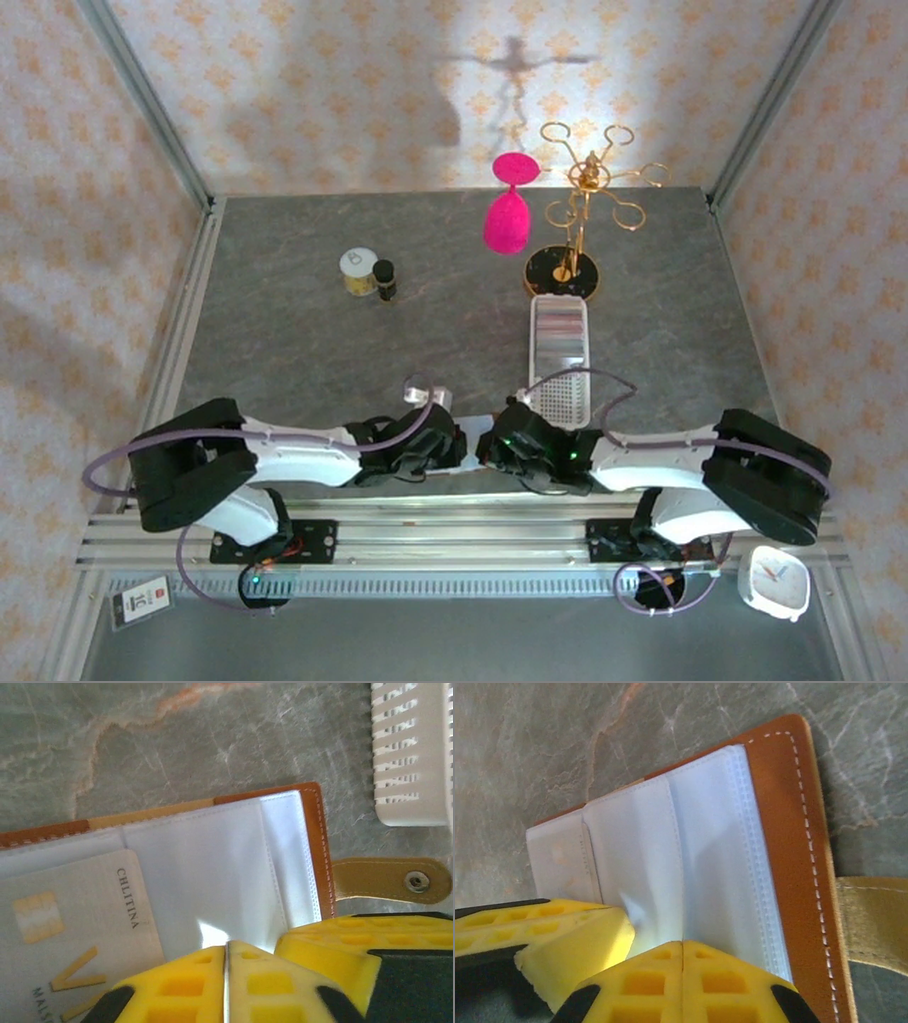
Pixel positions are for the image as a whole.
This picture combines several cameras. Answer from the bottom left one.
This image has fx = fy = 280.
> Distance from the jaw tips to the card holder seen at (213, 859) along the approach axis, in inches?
Approx. 0.6 in
